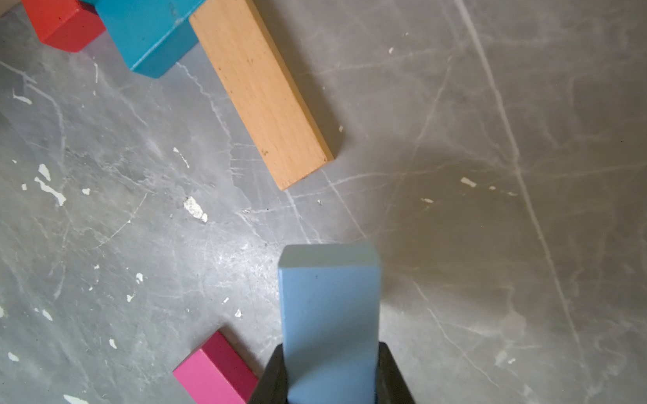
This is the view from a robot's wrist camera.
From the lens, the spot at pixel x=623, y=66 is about 10 cm away.
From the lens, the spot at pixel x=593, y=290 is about 11 cm away.
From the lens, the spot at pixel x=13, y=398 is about 20 cm away.
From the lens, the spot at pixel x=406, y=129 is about 11 cm away.
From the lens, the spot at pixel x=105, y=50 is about 14 cm away.
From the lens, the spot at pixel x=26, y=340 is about 19 cm away.
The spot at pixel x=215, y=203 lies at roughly 14 cm from the camera.
